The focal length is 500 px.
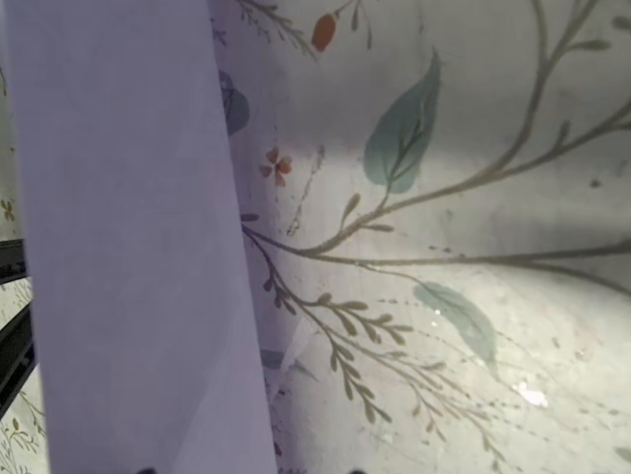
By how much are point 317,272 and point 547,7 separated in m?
0.085

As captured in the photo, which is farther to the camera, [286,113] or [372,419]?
[372,419]

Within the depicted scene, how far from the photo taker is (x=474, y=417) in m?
0.141

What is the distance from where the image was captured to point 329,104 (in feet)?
0.433

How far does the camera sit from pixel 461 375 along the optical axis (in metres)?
0.139

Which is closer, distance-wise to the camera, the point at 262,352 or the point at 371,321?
the point at 371,321

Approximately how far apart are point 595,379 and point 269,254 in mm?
90

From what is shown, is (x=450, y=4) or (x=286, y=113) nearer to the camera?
(x=450, y=4)

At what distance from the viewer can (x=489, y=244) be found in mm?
124

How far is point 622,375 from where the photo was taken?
0.389ft

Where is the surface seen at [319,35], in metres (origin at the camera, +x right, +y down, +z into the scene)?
(0.000, -0.048, 0.127)

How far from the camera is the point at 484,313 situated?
13.0cm

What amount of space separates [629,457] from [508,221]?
0.056 m

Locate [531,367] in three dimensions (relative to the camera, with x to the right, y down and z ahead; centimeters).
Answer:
(5.1, 2.9, 12.8)

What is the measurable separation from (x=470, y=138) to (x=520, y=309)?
3.9cm

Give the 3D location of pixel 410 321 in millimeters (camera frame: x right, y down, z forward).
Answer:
(25, 21, 141)

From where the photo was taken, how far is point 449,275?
0.131 meters

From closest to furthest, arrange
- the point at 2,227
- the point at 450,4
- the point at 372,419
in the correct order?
1. the point at 450,4
2. the point at 372,419
3. the point at 2,227

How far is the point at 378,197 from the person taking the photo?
134 mm

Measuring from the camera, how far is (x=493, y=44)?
0.109m

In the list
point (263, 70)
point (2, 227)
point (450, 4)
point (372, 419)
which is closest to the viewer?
point (450, 4)

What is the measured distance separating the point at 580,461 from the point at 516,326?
0.112ft
